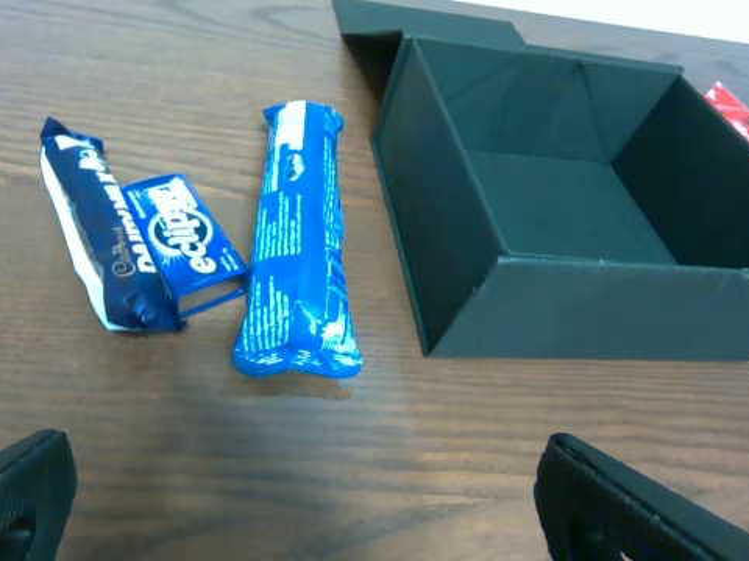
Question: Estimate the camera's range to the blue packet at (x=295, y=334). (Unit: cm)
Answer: 22.1 cm

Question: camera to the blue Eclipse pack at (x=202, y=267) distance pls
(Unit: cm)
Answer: 24.2 cm

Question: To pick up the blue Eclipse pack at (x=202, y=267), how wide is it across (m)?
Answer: 0.036 m

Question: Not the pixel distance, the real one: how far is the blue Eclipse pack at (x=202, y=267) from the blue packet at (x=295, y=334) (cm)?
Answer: 5.8 cm

